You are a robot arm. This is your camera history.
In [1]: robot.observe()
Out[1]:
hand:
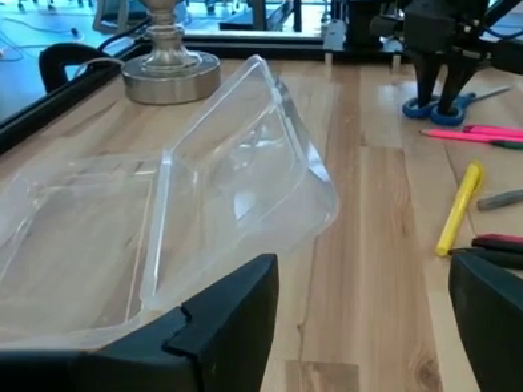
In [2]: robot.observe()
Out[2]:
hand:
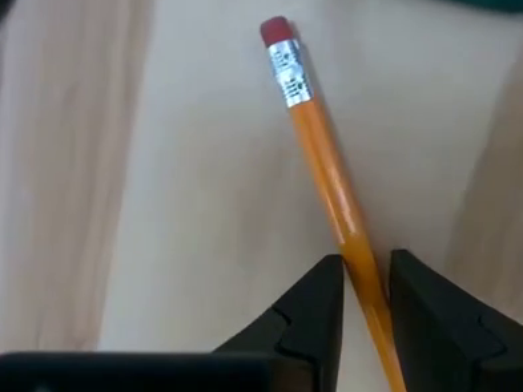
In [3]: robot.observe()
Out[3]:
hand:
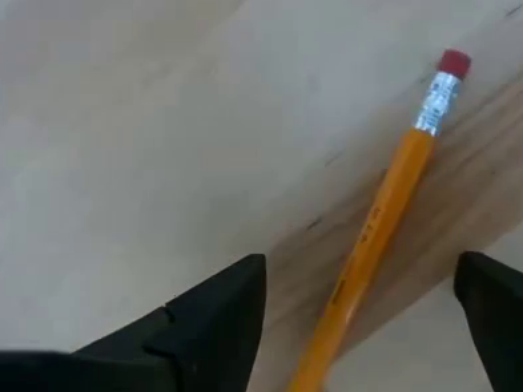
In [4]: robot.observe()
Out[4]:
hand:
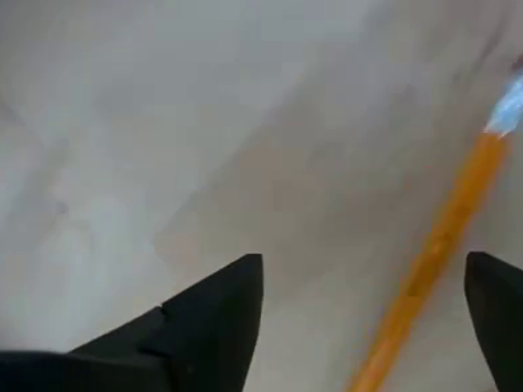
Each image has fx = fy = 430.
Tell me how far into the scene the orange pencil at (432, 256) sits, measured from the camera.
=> about 11.2cm
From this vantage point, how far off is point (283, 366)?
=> about 13.2cm
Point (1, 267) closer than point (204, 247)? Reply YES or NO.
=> NO
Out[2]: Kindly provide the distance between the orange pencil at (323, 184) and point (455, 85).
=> about 3.3cm
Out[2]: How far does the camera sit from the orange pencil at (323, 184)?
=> about 9.1cm
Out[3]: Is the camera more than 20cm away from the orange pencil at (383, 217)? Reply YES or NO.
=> NO
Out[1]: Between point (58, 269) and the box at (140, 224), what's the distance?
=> about 6.5cm
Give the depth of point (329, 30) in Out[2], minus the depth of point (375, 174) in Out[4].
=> -3.0cm
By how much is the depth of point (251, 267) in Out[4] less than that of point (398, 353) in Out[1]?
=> 13.3cm
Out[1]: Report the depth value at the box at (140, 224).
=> about 36.0cm
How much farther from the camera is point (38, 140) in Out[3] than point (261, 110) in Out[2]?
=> 2.6cm
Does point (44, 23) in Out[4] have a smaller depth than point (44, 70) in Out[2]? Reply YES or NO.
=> NO
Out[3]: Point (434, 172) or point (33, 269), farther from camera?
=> point (33, 269)
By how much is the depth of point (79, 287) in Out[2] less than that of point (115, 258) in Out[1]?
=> 19.1cm
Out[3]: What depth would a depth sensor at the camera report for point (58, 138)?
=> about 12.1cm
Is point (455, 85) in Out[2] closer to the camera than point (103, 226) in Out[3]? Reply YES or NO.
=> YES
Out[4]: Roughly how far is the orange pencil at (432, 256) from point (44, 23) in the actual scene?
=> about 13.8cm
